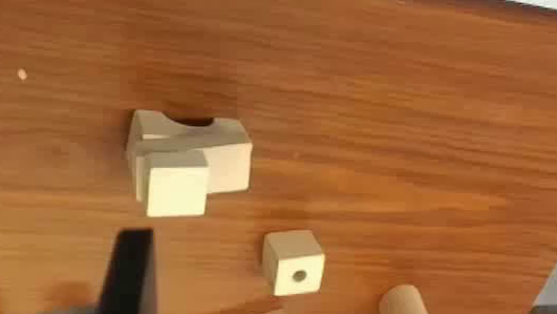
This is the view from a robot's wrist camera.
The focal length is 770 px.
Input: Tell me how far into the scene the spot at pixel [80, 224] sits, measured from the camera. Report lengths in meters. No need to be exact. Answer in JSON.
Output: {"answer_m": 0.44}
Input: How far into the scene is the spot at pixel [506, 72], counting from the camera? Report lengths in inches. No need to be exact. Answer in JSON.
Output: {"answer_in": 19}
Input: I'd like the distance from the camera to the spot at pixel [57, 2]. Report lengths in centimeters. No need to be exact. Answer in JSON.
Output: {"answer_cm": 37}
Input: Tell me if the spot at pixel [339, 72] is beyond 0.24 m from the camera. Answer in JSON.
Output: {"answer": true}
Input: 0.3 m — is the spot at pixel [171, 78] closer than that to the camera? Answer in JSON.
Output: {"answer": false}
